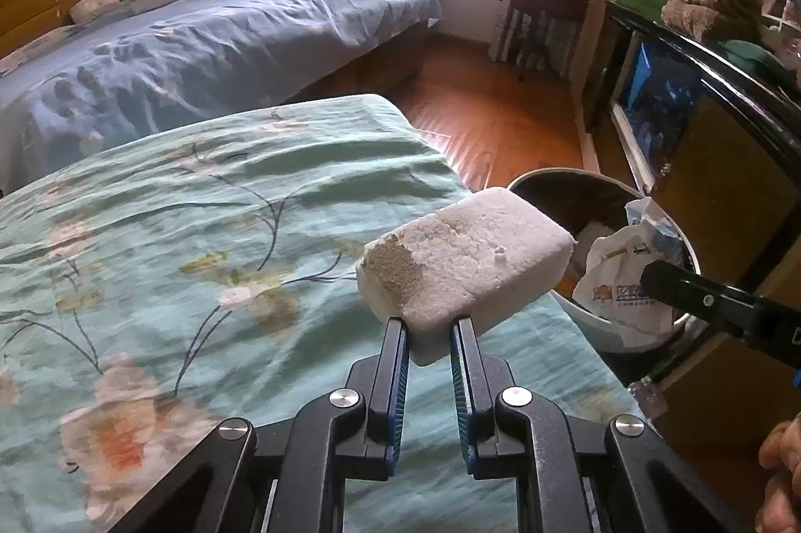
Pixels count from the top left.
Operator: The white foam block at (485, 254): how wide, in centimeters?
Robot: Approx. 5 centimeters
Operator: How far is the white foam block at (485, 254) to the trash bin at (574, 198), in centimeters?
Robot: Approx. 27 centimeters
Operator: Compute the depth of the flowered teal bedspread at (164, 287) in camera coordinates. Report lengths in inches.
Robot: Approx. 7 inches
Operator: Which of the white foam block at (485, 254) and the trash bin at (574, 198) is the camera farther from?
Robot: The trash bin
